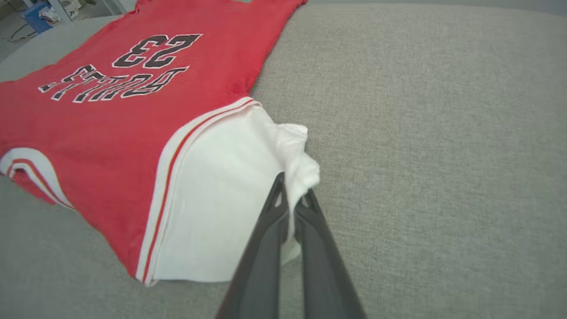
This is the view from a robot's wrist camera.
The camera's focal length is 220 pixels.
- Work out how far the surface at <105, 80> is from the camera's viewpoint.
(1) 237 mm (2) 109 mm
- (1)
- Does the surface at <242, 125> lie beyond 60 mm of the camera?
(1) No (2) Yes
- (2)
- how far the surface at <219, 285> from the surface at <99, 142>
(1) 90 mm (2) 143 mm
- (2)
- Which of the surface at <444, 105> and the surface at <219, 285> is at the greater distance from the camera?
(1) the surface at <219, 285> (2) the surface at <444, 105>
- (2)
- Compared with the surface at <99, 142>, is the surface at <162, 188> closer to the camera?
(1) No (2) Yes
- (2)
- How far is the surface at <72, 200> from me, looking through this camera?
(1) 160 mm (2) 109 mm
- (1)
